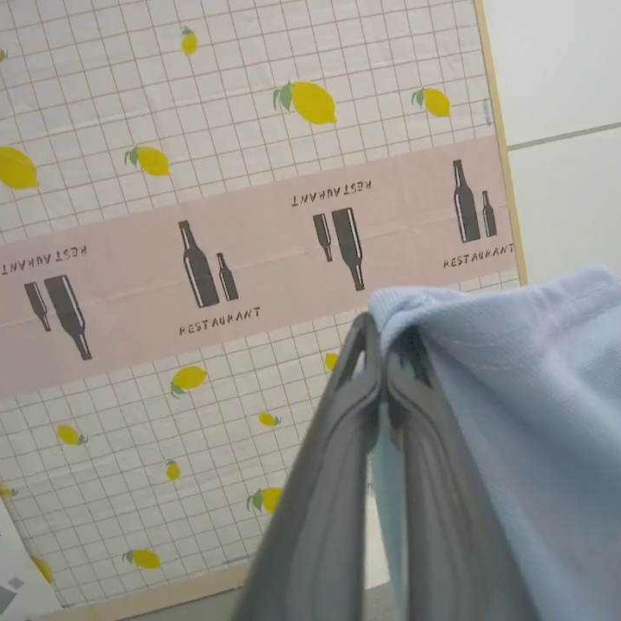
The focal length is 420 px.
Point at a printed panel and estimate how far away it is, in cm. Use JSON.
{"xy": [161, 215], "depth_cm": 82.9}
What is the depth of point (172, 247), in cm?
84.4
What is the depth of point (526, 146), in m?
1.122
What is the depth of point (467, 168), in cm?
91.5
